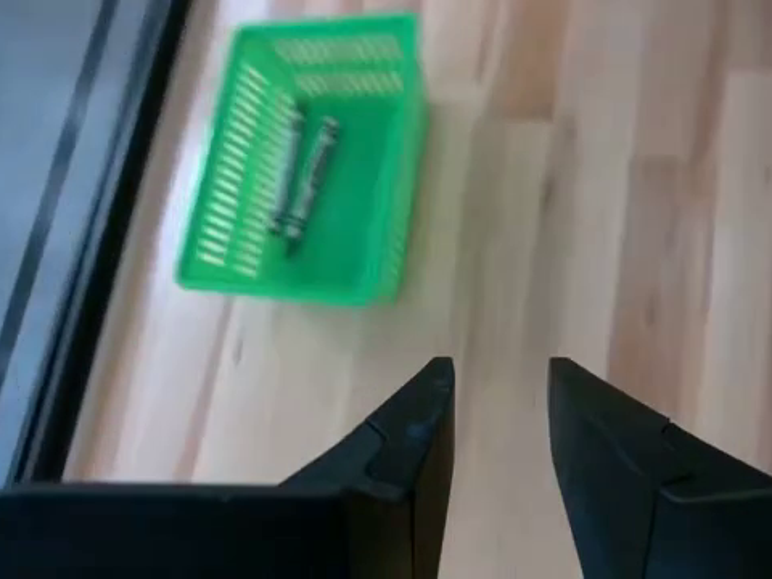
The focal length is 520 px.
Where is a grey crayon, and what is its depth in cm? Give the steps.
Location: (296, 222)
Opposite edges: (286, 249), (332, 118)
Size in pixels = √((332 − 286)² + (249 − 118)²) = 139 px
Actual size ≈ 8.4 cm
Depth = focal length × actual size ÷ size in pixels = 520 × 8.4 ÷ 139 = 31.4 cm
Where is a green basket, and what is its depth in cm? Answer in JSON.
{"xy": [338, 65], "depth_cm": 29.7}
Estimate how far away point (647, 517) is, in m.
0.062
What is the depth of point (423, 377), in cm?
9.3
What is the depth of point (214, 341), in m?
0.317
